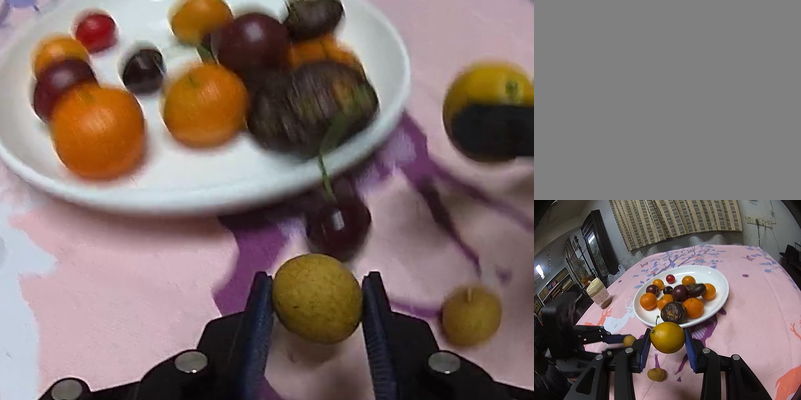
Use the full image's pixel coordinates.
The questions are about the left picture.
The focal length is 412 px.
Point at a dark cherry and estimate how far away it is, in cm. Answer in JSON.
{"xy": [338, 225], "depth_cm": 16.1}
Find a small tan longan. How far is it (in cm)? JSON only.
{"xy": [315, 307], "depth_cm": 10.6}
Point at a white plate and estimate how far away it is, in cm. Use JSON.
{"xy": [376, 38], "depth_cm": 25.8}
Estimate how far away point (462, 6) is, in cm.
36.8
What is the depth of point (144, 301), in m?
0.149
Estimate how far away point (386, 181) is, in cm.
20.8
